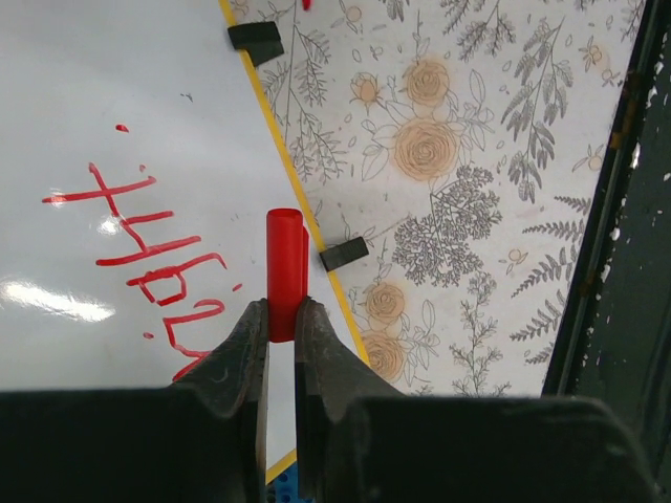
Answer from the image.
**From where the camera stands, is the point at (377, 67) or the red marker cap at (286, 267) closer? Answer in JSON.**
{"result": "red marker cap at (286, 267)"}

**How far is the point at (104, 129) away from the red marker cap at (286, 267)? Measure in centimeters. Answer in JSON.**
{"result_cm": 14.3}

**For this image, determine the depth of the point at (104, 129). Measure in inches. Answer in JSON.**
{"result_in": 8.4}

